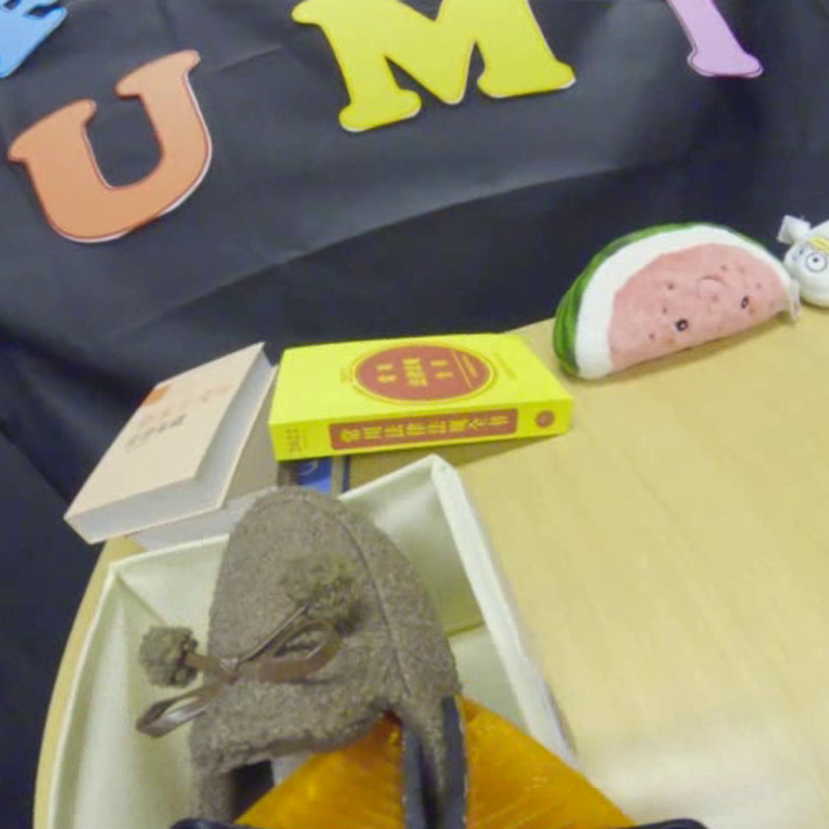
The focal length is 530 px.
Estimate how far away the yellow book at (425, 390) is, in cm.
48.9
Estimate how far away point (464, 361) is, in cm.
51.4
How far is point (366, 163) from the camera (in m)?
0.615
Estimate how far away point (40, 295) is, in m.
0.591
